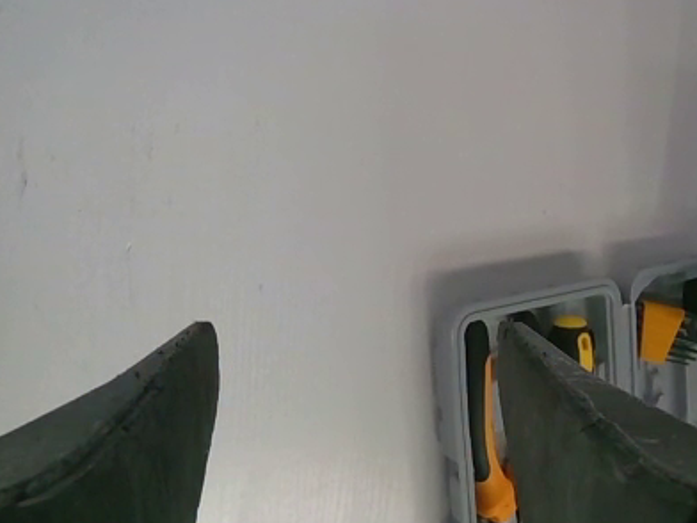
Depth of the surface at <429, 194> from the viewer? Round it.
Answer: approx. 35 cm
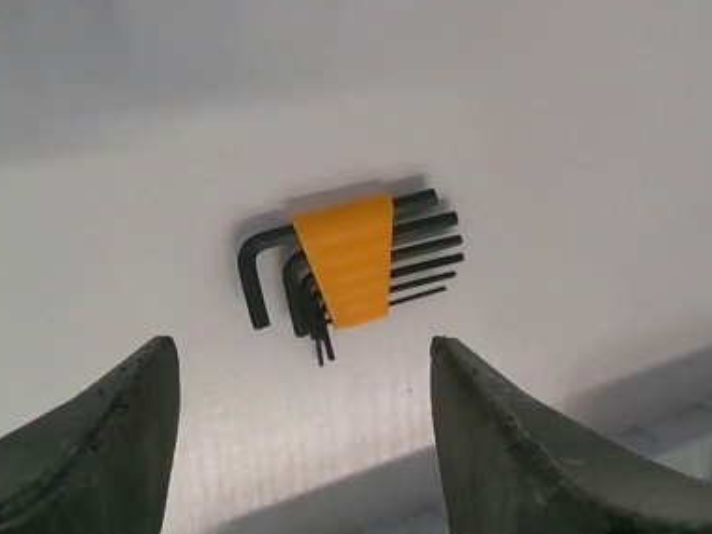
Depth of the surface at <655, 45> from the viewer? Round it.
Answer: approx. 22 cm
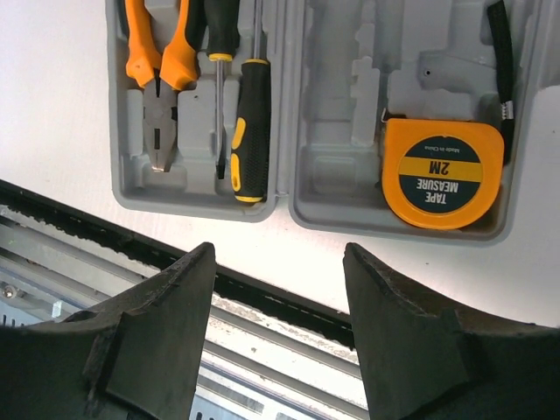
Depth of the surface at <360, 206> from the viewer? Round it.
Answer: approx. 20 cm
